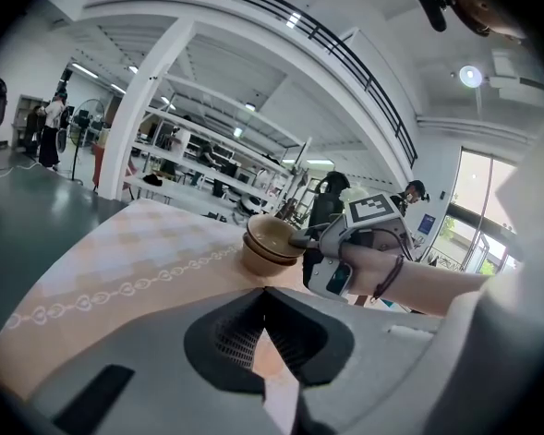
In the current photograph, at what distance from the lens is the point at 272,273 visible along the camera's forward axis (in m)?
0.239

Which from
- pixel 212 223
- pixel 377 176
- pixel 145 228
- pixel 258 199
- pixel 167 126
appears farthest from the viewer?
pixel 167 126

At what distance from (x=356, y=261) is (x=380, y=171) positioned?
4.103 m

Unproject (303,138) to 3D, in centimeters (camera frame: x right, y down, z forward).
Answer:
(89.0, -220.7, 354.6)

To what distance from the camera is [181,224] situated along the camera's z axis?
0.273 m

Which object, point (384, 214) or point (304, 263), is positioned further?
point (304, 263)

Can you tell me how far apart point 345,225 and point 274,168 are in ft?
5.478

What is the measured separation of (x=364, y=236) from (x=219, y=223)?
0.338 meters

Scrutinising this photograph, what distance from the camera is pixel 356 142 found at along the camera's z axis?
2507 millimetres

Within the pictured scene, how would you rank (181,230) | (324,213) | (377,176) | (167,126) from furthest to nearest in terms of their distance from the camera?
(167,126), (377,176), (324,213), (181,230)

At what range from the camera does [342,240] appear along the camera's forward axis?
0.156 m

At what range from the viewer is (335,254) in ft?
0.521

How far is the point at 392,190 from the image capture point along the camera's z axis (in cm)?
312.1

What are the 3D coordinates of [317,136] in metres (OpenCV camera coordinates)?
(1.138, -2.011, 3.111)

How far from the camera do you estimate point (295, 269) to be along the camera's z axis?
33.3cm

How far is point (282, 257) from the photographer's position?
8.66 inches

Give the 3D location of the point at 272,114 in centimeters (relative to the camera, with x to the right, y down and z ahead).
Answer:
(2.6, -252.4, 294.6)

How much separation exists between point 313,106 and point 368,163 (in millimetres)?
1979

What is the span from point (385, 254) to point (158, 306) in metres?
0.261

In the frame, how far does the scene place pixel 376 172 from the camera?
318.6 centimetres

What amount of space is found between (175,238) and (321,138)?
3.770 m

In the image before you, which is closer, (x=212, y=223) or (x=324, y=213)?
(x=212, y=223)
